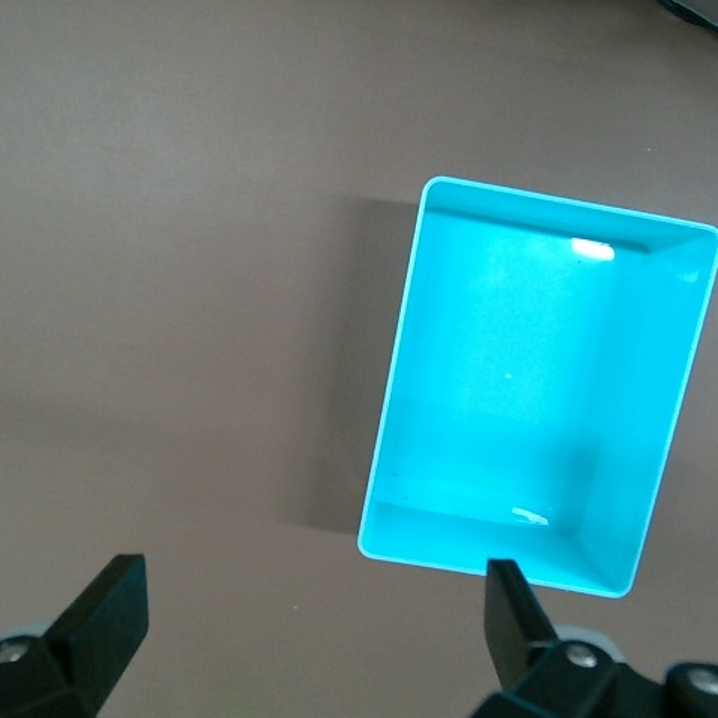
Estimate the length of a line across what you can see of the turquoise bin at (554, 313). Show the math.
True span ≈ 25.6 cm
Edges: (390, 363), (677, 416)
Apparent span = √((677 − 390)² + (416 − 363)²) = 292 px
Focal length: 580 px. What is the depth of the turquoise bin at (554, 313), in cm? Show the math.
Depth = focal length × true span / apparent span = 580 × 25.6 / 292 = 50.8 cm
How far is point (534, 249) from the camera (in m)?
0.55
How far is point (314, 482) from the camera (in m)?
0.59
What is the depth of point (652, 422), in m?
0.49
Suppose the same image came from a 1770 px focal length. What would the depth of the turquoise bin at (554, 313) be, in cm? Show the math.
Depth = focal length × true span / apparent span = 1770 × 25.6 / 292 = 155.2 cm
